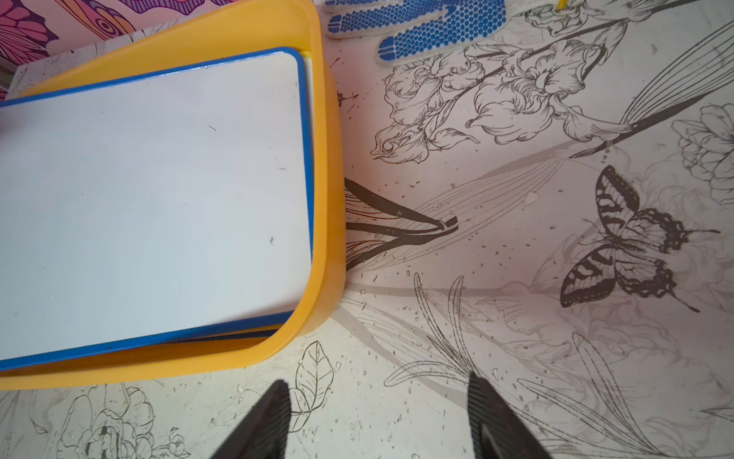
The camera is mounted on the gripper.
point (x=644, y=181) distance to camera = 178 mm.
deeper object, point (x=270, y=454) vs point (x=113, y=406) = Point (x=113, y=406).
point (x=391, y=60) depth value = 261 mm.
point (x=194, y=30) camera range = 244 mm.
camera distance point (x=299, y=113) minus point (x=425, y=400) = 41 mm.
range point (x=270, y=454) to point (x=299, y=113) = 202 mm.
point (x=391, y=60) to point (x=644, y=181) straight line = 208 mm.
